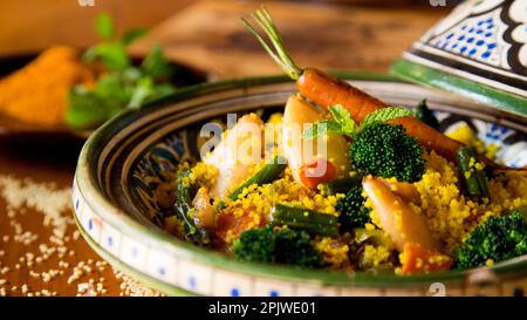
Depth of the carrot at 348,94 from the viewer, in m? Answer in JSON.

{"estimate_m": 0.551}

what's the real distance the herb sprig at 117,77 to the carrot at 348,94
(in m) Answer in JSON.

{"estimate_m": 0.267}

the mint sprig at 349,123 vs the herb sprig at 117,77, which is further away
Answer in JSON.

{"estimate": "herb sprig"}

